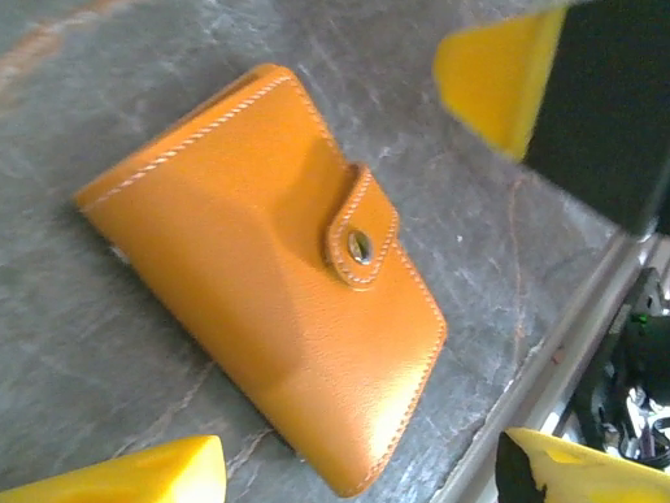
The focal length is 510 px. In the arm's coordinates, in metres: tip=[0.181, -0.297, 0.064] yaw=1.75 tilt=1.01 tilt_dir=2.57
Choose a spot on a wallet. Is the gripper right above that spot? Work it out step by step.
Wallet: at (261, 235)
Going straight down, the gripper lands at: (204, 438)
Gap right in the image ≈ 0.000 m
Gap up in the image ≈ 0.049 m
Image right, in the arm's axes = (cos(yaw), sin(yaw)) = (cos(1.75), sin(1.75)) = (-0.178, 0.984)
Image up, in the arm's axes = (-sin(yaw), cos(yaw)) = (-0.984, -0.178)
Move = gap right × image right + gap up × image up = 0.000 × (-0.178, 0.984) + 0.049 × (-0.984, -0.178) = (-0.048, -0.009) m
Target = tip + move = (0.181, -0.297) + (-0.048, -0.009) = (0.133, -0.306) m
Length of the move = √((-0.048)² + (-0.009)²) = 0.049 m
Lined up (within 0.02 m)? 0.049 ≥ 0.02, so no
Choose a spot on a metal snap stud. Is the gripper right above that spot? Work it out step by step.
Metal snap stud: at (360, 245)
Going straight down, the gripper lands at: (204, 438)
Gap right in the image ≈ 0.032 m
Gap up in the image ≈ 0.051 m
Image right, in the arm's axes = (cos(yaw), sin(yaw)) = (cos(1.75), sin(1.75)) = (-0.178, 0.984)
Image up, in the arm's axes = (-sin(yaw), cos(yaw)) = (-0.984, -0.178)
Move = gap right × image right + gap up × image up = 0.032 × (-0.178, 0.984) + 0.051 × (-0.984, -0.178) = (-0.056, 0.022) m
Target = tip + move = (0.181, -0.297) + (-0.056, 0.022) = (0.125, -0.275) m
Length of the move = √((-0.056)² + 0.022²) = 0.060 m
Lined up (within 0.02 m)? 0.060 ≥ 0.02, so no
